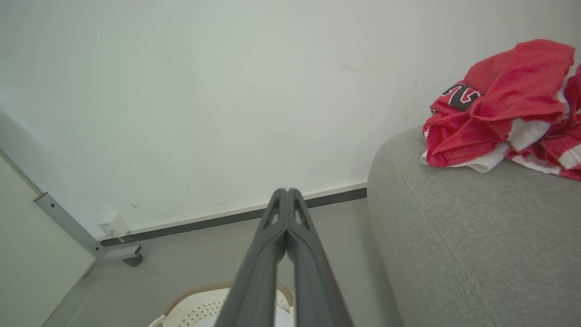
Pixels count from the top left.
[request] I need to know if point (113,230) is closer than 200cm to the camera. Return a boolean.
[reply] true
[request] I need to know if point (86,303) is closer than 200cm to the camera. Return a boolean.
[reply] true
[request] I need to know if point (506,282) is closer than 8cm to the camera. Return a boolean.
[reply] false
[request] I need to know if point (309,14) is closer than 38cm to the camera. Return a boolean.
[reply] false
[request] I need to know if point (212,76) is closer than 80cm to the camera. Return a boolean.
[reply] true
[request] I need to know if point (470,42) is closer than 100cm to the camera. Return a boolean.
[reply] true
